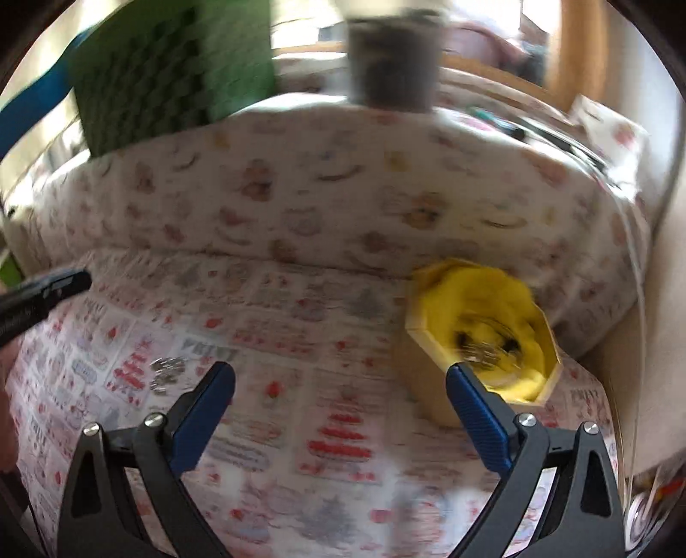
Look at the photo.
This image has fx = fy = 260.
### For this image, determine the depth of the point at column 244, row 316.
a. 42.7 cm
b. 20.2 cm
b

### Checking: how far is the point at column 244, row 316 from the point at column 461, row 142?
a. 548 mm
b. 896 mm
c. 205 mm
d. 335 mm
c

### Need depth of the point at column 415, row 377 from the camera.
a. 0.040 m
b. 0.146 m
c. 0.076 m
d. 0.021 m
b

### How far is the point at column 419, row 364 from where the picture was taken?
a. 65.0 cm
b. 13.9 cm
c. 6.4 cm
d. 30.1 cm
b

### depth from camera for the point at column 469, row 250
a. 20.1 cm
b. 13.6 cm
a

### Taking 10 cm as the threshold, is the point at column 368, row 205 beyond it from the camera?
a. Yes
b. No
a

